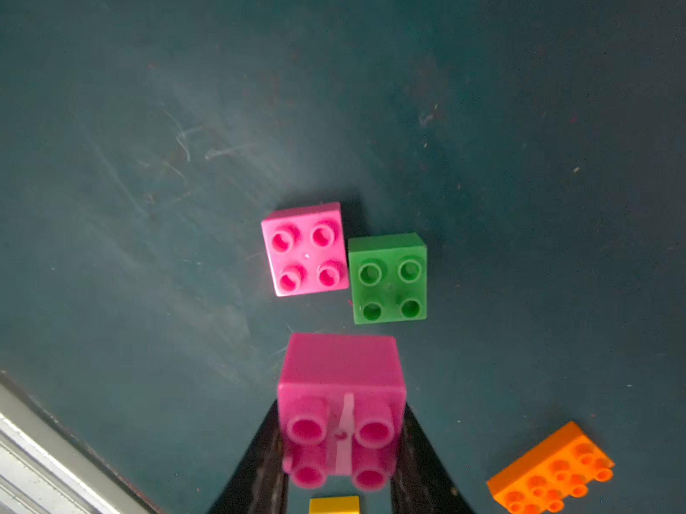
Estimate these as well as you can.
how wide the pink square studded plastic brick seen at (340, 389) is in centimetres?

approximately 3.3 centimeters

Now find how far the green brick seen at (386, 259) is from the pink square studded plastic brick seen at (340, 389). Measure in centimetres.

approximately 6.2 centimeters

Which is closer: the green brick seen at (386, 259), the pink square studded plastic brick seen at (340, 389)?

the pink square studded plastic brick

